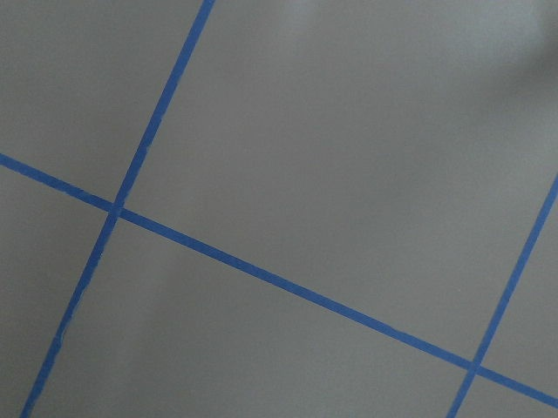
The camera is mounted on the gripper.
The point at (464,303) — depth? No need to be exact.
0.42 m
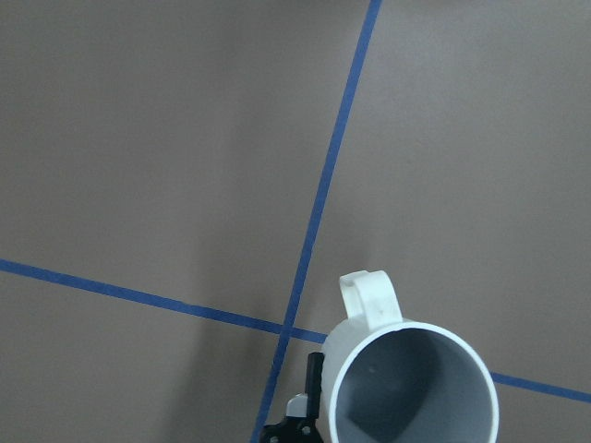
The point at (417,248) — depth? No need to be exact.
0.42 m
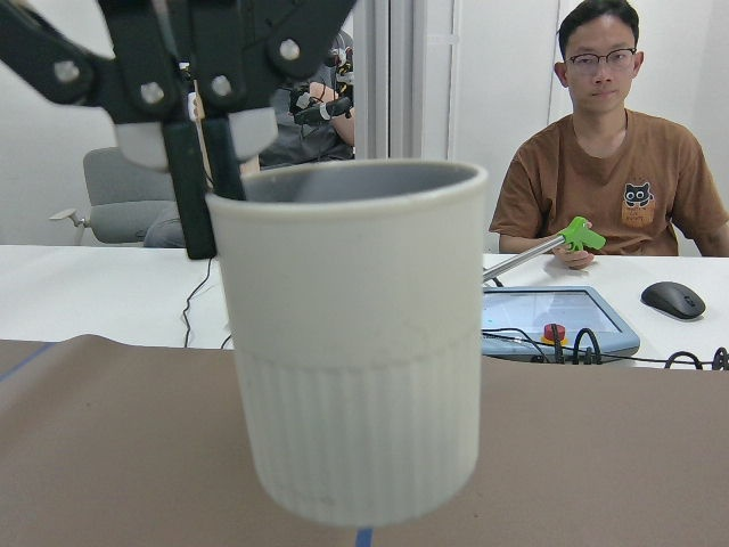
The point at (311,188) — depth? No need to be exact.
0.16 m
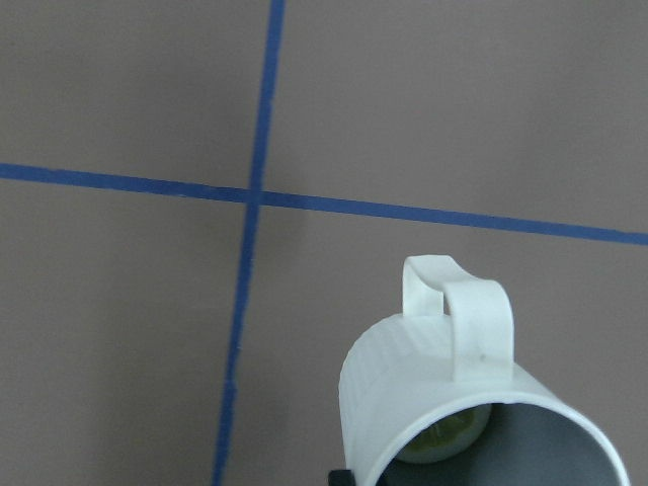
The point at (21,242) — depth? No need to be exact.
0.32 m
